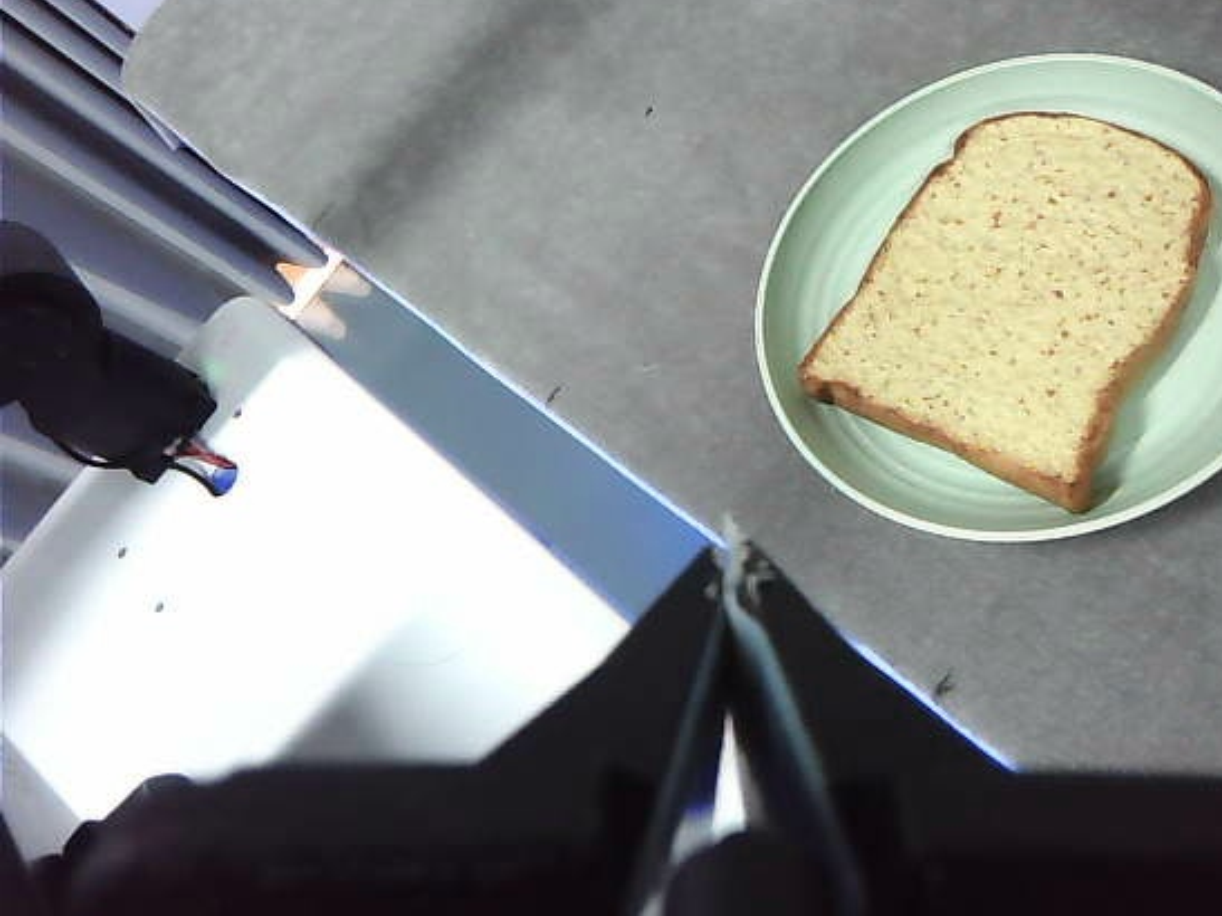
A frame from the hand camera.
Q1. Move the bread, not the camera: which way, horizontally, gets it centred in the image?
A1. Left.

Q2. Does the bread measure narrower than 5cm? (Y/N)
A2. N.

